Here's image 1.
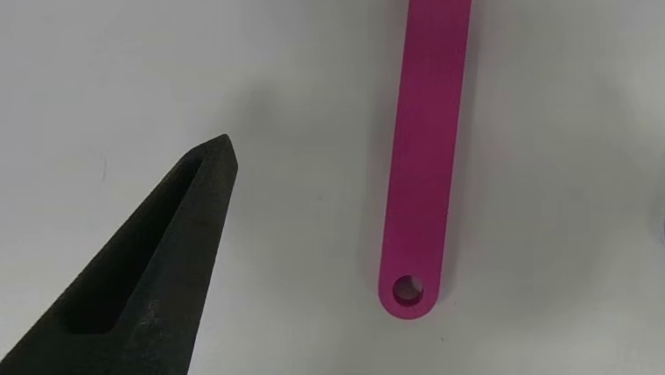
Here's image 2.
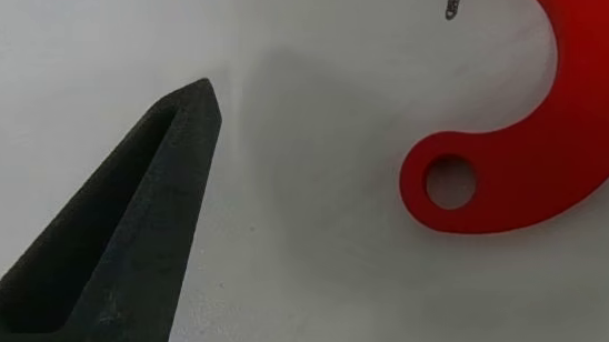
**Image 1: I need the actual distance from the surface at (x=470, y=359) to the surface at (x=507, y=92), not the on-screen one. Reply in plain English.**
The distance separating the surface at (x=470, y=359) and the surface at (x=507, y=92) is roughly 0.082 meters.

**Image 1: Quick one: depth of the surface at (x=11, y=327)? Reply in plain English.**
The camera sees the surface at (x=11, y=327) at a depth of 0.189 meters.

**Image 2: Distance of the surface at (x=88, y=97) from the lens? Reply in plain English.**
The surface at (x=88, y=97) has a depth from the camera of 0.147 meters.

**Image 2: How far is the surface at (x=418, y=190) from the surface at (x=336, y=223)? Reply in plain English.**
In the real scene, the surface at (x=418, y=190) and the surface at (x=336, y=223) are separated by 0.018 meters, point to point.

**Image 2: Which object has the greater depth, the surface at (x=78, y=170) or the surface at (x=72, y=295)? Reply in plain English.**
When the surface at (x=78, y=170) and the surface at (x=72, y=295) are compared by camera distance, the farther is the surface at (x=78, y=170).

